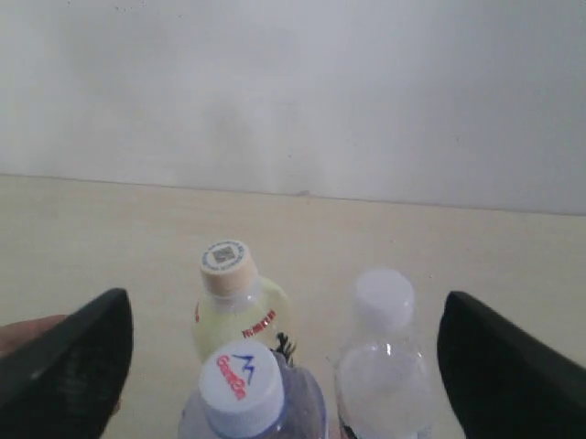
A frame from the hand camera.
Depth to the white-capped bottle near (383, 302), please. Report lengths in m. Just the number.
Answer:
0.231
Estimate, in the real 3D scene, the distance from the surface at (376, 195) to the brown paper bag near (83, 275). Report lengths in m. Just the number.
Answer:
No brown paper bag visible.
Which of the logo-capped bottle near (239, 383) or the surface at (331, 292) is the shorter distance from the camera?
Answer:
logo-capped bottle near (239, 383)
